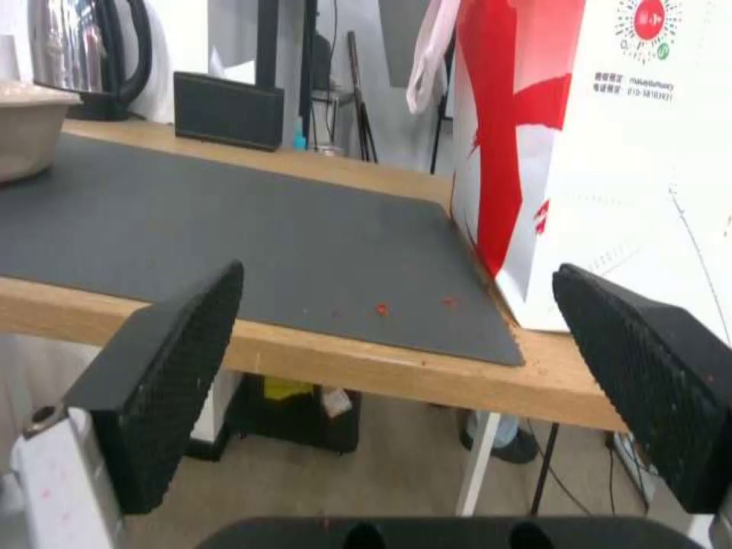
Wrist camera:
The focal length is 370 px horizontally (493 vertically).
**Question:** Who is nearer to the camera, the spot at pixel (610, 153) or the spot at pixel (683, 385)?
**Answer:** The spot at pixel (683, 385).

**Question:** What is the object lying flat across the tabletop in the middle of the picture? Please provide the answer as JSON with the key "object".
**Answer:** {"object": "dark grey mat"}

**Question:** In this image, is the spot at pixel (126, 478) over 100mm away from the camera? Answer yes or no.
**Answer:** No.

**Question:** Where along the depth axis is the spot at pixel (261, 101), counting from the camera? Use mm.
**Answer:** About 763mm.

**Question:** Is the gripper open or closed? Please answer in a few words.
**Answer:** The gripper is open.

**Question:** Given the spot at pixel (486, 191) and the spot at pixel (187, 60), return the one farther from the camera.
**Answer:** The spot at pixel (187, 60).

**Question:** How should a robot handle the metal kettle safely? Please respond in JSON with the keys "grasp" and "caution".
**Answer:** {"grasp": "Hold it by its black handle and keep it upright.", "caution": "Avoid touching the metal body, as it may be hot, and do not tilt it, as it may contain liquid."}

